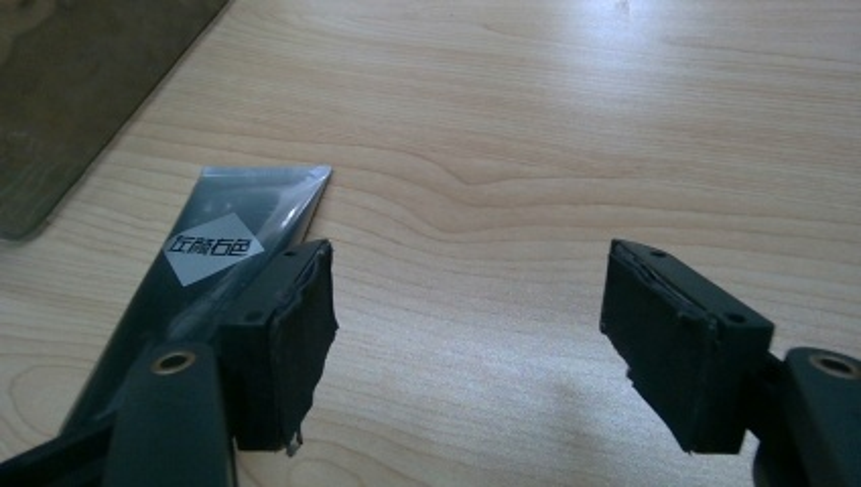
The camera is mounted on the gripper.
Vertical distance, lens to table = 147 millimeters
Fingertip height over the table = 47 millimeters
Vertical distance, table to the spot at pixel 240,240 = 20 millimeters
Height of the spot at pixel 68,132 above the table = 19 millimeters
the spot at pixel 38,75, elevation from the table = 42 millimeters
